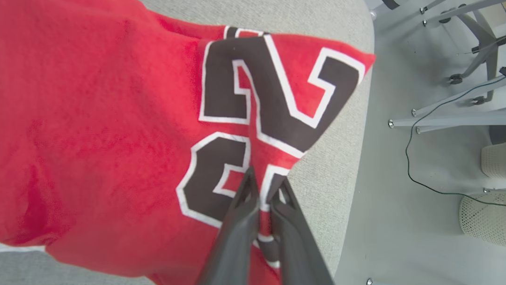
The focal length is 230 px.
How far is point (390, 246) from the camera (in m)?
1.00
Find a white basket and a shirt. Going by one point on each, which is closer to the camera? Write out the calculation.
White basket: at (488, 215), depth ≈ 114.4 cm
Shirt: at (98, 124), depth ≈ 11.9 cm
Comparison: 11.9 < 114.4
Answer: shirt
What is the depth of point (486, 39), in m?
1.27
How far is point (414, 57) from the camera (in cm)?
124.7
